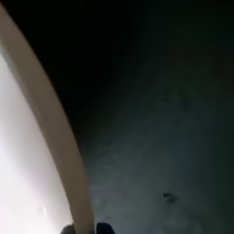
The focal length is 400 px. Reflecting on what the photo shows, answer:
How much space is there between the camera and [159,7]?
0.165 meters

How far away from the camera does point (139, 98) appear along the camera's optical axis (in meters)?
0.177

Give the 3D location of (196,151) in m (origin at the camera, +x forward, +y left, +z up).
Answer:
(0.185, -0.036, -0.016)

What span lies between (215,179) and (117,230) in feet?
0.175

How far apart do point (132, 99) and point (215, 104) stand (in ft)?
0.119

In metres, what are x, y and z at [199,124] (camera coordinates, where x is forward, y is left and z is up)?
(0.181, -0.036, -0.003)

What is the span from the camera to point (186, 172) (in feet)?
0.616

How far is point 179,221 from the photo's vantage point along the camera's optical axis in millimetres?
195

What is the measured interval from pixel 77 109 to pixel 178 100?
45mm

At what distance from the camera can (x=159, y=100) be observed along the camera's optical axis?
177mm

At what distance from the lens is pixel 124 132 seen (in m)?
0.181

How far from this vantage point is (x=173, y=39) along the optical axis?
16.9 centimetres

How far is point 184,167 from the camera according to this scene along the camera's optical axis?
18.7 cm

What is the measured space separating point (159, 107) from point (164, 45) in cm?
2.7

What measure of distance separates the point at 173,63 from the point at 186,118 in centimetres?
2.6

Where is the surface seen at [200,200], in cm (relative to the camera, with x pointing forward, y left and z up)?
(19.2, -3.9, -3.9)

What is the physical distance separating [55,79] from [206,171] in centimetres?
8.1

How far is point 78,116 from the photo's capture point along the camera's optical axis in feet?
0.588
